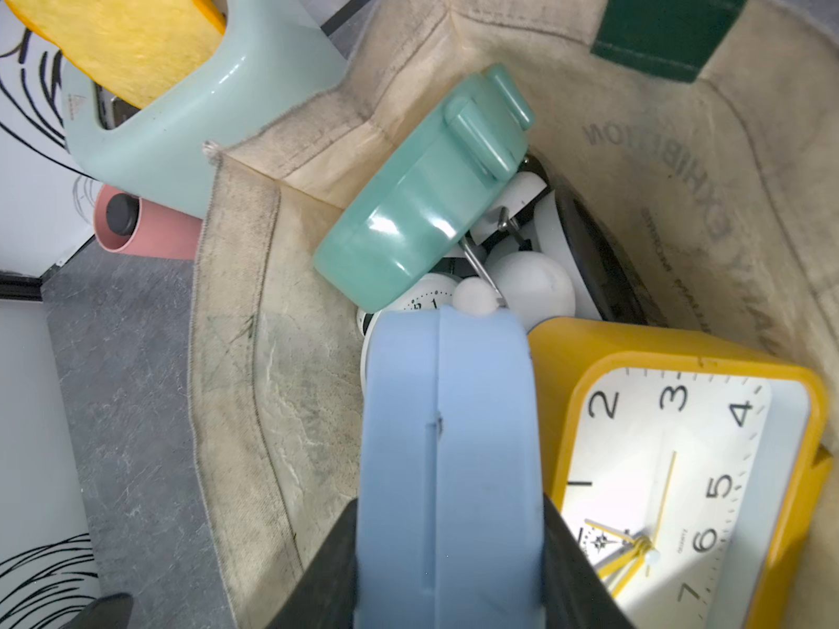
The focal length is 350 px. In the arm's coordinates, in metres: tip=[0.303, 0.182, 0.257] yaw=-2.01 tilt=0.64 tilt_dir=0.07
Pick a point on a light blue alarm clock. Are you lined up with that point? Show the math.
Light blue alarm clock: at (449, 436)
Spot straight below the gripper: (448, 514)
Error right in the picture ≈ 0.008 m
Error up in the picture ≈ 0.025 m
Picture right, in the arm's axes = (cos(yaw), sin(yaw)) = (cos(-2.01), sin(-2.01)) = (-0.425, -0.905)
Picture up, in the arm's axes = (-sin(yaw), cos(yaw)) = (0.905, -0.425)
Move = error right × picture right + error up × picture up = 0.008 × (-0.425, -0.905) + 0.025 × (0.905, -0.425) = (0.019, -0.018) m
New position = tip + move = (0.303, 0.182) + (0.019, -0.018) = (0.322, 0.164) m
Length of the move = √(0.019² + (-0.018)²) = 0.026 m
Lined up (within 0.02 m)? 0.026 ≥ 0.02, so no
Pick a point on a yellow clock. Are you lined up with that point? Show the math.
Yellow clock: at (677, 447)
Spot straight below the gripper: (448, 514)
Error right in the picture ≈ 0.066 m
Error up in the picture ≈ 0.009 m
Picture right, in the arm's axes = (cos(yaw), sin(yaw)) = (cos(-2.01), sin(-2.01)) = (-0.425, -0.905)
Picture up, in the arm's axes = (-sin(yaw), cos(yaw)) = (0.905, -0.425)
Move = error right × picture right + error up × picture up = 0.066 × (-0.425, -0.905) + 0.009 × (0.905, -0.425) = (-0.020, -0.064) m
New position = tip + move = (0.303, 0.182) + (-0.020, -0.064) = (0.283, 0.118) m
Length of the move = √((-0.020)² + (-0.064)²) = 0.067 m
Lined up (within 0.02 m)? 0.067 ≥ 0.02, so no
